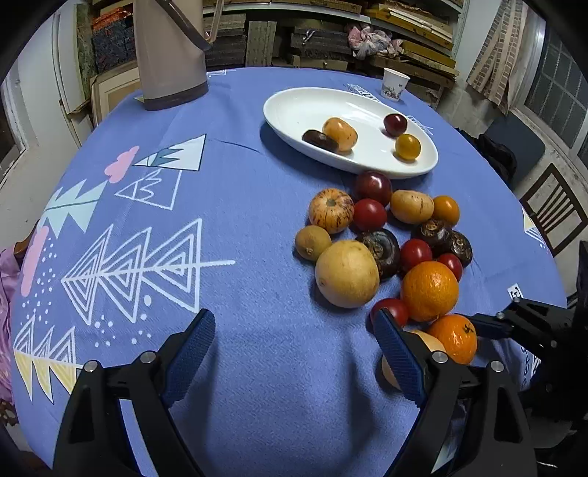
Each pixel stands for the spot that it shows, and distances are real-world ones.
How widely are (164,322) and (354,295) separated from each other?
13.5 cm

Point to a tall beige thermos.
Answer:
(165,55)

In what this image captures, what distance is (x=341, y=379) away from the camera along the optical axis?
132 mm

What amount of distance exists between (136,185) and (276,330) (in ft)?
0.764

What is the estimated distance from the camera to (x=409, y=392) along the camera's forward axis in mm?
66

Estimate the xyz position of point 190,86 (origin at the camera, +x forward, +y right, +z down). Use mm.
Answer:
(344, -219, -342)

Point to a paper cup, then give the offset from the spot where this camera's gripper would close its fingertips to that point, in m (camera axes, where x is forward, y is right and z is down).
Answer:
[395,84], offset (0.295, 0.260, -0.461)

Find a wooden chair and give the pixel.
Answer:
(551, 217)

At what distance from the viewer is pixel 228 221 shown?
0.196 meters

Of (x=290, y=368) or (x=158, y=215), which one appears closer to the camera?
(x=290, y=368)

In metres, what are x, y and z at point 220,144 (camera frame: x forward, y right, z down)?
(0.265, -0.098, -0.139)

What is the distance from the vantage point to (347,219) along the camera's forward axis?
0.589 ft

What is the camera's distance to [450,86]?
1045 mm

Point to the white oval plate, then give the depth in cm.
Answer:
[312,110], 32.5 cm

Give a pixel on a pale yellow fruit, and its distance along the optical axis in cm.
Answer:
(347, 273), 13.3 cm

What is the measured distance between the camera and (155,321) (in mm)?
140

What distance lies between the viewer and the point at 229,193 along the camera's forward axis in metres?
0.216

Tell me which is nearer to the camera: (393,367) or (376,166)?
(393,367)

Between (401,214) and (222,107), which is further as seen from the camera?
(222,107)

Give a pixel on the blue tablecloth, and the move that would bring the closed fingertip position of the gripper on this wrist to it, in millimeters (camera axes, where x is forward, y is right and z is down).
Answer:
(239, 220), offset (68, -50, -61)

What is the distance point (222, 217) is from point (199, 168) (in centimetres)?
8.7

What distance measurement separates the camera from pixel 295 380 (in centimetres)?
13.0

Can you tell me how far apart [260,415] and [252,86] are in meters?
0.571
